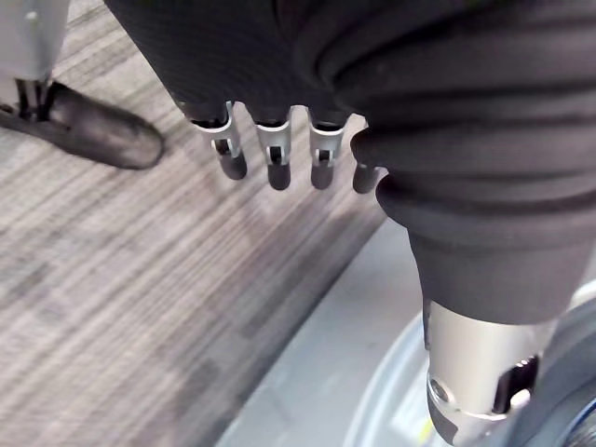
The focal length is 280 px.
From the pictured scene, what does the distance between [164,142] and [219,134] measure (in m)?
0.288

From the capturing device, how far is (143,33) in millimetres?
69

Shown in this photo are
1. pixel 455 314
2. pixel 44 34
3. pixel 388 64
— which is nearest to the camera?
pixel 388 64

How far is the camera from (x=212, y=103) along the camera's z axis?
0.098 meters

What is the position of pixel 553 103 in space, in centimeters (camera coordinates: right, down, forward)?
(3.7, -1.9, 4.2)

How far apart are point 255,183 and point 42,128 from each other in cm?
23.9

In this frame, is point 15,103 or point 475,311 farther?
point 15,103

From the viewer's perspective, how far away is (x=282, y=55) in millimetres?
71

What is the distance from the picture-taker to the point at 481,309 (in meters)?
0.067

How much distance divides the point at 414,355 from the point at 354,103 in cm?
22.3

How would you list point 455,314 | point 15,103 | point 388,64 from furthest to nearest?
point 15,103 > point 455,314 > point 388,64

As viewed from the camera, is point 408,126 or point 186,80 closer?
point 408,126

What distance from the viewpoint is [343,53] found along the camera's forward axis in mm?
55

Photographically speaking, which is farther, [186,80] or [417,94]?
[186,80]

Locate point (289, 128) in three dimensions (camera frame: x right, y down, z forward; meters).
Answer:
(-0.010, -0.057, 0.153)

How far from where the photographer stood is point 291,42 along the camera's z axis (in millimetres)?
63

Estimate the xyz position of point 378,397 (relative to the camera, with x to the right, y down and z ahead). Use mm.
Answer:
(57, 129, 224)

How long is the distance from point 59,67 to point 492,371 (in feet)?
1.545

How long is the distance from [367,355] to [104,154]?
368mm

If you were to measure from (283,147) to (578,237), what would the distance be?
0.135 m

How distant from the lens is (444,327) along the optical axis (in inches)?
3.01

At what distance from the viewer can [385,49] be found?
0.050 metres

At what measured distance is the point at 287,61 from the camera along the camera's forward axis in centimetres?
7.3
